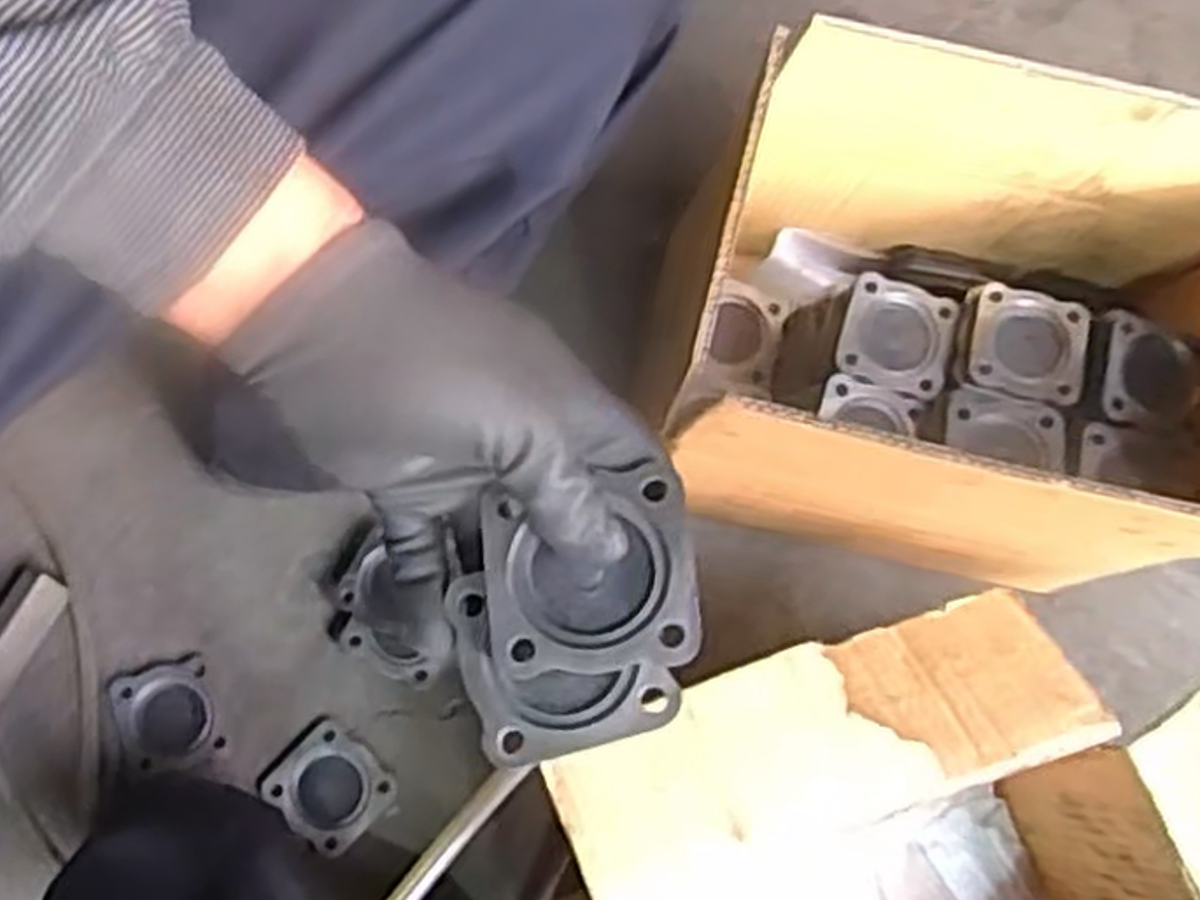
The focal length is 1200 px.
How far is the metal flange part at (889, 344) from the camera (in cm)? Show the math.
Opposite edges: (841, 321), (952, 352)
True size ~ 7.0 cm
Apparent size = sqrt((952 - 841)**2 + (352 - 321)**2) = 115 px
Depth = focal length * true size / apparent size = 1200 * 7.0 / 115 = 73.0 cm
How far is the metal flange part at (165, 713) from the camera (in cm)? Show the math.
Opposite edges: (104, 714), (217, 715)
True size ~ 7.3 cm
Apparent size = sqrt((217 - 104)**2 + (715 - 714)**2) = 113 px
Depth = focal length * true size / apparent size = 1200 * 7.3 / 113 = 77.5 cm
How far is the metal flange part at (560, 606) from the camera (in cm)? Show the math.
Opposite edges: (482, 571), (696, 571)
True size ~ 7.2 cm
Apparent size = 696 - 482 = 214 px
Depth = focal length * true size / apparent size = 1200 * 7.2 / 214 = 40.4 cm
